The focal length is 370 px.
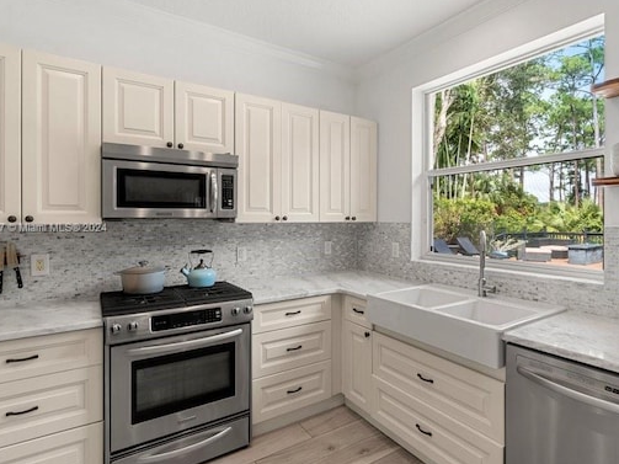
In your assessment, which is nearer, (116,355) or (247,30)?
(116,355)

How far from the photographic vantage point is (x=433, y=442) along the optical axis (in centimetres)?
197

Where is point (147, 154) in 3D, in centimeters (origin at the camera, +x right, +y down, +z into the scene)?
(-92, -44, 223)

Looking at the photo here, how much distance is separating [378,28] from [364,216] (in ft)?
4.75

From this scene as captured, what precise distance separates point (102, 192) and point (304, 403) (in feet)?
5.99

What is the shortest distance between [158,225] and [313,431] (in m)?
1.73

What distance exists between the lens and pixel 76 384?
1.93 meters

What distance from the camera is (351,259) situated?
11.7ft

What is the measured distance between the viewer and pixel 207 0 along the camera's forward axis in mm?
2429

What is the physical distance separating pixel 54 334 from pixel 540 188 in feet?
9.04

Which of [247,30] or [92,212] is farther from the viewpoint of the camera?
[247,30]

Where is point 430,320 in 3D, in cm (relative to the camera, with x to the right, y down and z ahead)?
(63, 46, 189)

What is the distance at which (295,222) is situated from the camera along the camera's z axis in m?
2.98

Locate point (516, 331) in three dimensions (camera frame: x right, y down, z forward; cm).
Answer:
(91, 44, 157)

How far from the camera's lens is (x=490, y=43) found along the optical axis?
231cm

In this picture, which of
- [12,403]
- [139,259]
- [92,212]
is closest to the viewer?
[12,403]

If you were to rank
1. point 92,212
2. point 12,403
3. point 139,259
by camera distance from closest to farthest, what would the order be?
1. point 12,403
2. point 92,212
3. point 139,259

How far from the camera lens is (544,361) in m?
1.43

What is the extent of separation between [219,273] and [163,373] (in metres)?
0.93

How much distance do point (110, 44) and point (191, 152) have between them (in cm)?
93

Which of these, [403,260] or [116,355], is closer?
[116,355]

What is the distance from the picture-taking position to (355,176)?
3.16m

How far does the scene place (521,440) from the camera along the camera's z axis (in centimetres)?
153
